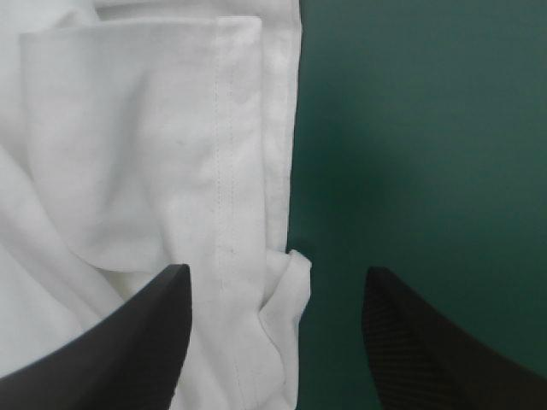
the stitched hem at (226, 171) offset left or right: 22 millimeters to the left
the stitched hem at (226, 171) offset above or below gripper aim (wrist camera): 12 millimeters up
